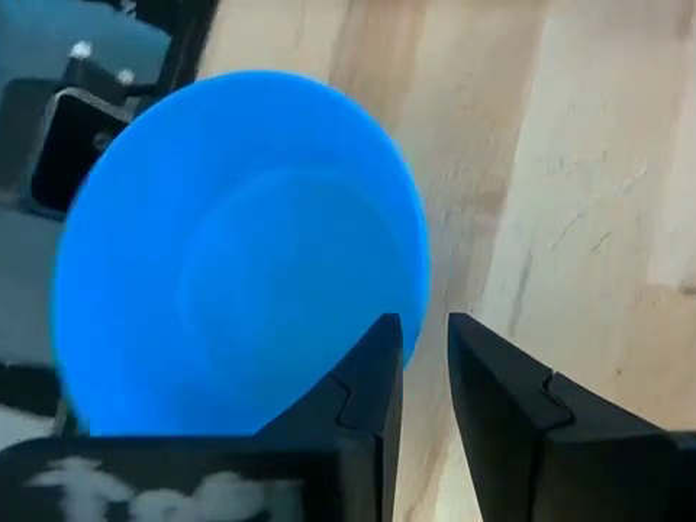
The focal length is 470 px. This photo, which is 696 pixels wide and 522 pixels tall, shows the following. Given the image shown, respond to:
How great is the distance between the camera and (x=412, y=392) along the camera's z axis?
155 mm

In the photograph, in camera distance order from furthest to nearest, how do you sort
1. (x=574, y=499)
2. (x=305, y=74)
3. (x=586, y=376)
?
1. (x=305, y=74)
2. (x=586, y=376)
3. (x=574, y=499)

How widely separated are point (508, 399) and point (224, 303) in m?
0.109

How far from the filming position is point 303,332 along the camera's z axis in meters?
0.153

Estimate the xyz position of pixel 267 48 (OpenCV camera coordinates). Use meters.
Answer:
(-0.033, -0.089, 0.199)

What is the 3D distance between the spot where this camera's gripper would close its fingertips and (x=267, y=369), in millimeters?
67

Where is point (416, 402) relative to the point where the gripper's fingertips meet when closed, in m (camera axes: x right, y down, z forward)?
(0.003, 0.028, 0.046)

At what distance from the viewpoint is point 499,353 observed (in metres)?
0.083

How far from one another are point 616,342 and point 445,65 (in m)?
0.111

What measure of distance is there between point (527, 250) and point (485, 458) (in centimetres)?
8.4

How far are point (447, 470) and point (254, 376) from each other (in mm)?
68

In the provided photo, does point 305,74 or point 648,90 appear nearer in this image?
point 648,90

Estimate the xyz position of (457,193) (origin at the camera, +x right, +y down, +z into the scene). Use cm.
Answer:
(3.8, -2.3, 16.0)

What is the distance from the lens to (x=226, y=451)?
0.035m

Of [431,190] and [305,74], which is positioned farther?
[305,74]

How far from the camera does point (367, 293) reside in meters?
0.147

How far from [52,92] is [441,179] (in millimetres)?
131

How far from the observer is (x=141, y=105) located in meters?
0.204

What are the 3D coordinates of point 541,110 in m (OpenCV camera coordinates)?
(0.065, -0.051, 0.154)

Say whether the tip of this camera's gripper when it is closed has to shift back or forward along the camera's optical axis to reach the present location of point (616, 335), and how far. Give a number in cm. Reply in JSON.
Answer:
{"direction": "forward", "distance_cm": 2.7}

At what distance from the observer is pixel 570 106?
151 mm

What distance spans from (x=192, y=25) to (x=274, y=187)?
0.112m

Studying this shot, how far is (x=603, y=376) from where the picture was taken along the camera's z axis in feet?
0.442

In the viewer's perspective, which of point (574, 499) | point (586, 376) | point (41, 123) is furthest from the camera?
point (41, 123)

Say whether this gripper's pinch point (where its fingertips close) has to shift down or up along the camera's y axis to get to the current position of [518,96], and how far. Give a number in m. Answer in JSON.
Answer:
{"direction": "up", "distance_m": 0.075}

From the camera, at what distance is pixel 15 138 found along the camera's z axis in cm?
16.2

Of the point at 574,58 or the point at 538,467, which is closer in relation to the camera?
the point at 538,467
